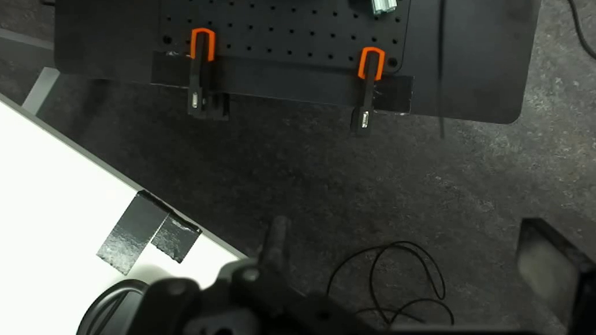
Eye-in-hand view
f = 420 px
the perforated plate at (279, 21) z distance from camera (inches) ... 20.7
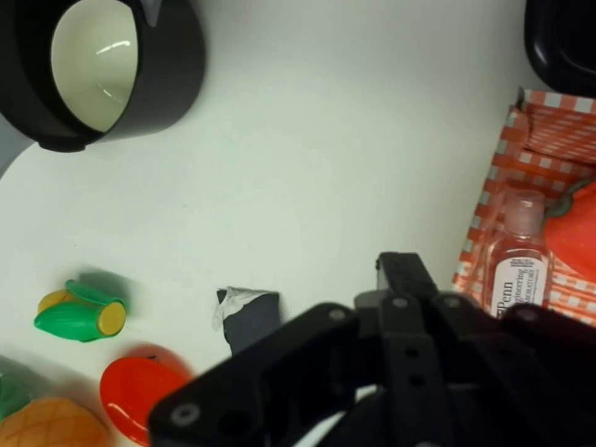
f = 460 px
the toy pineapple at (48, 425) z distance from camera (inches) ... 15.0
